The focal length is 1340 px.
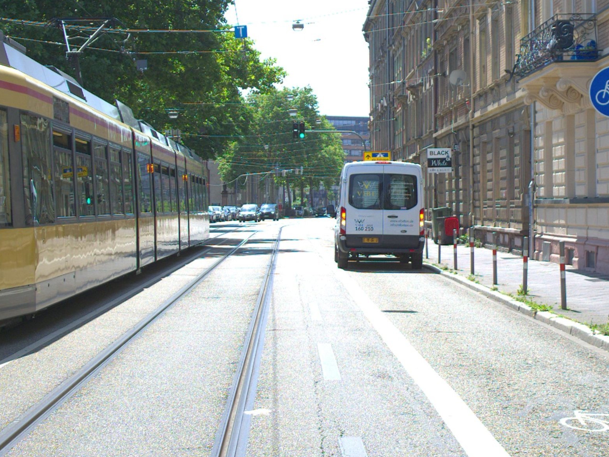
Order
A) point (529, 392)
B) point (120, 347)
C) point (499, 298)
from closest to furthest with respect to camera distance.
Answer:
point (529, 392) → point (120, 347) → point (499, 298)

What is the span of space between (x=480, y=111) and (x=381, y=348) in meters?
33.7

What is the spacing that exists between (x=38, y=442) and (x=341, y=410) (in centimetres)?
237

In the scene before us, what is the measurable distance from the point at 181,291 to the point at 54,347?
31.8 ft

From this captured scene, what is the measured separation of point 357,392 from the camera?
11033 millimetres

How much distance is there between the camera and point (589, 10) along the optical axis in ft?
94.2

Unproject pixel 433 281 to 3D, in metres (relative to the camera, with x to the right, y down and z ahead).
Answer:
(2.57, 1.05, 26.66)

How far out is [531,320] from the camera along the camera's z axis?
712 inches

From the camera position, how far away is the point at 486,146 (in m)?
44.7

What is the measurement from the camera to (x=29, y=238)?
14.8 m

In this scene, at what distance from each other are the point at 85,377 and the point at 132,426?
113 inches

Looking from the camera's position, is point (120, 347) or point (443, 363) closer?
point (443, 363)

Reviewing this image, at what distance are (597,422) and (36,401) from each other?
433cm

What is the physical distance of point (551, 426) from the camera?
9388mm

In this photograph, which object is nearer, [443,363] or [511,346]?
[443,363]

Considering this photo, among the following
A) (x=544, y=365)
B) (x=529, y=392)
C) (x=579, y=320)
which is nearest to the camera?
(x=529, y=392)

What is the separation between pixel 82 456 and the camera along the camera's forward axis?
8217mm

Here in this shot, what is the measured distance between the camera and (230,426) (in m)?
9.40

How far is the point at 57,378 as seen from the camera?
12043mm

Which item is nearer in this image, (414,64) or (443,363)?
(443,363)

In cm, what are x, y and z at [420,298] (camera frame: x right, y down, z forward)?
(190, 114, 2201)

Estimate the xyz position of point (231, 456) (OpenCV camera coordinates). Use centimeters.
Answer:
(-45, 141, 837)

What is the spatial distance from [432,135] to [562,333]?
151 ft
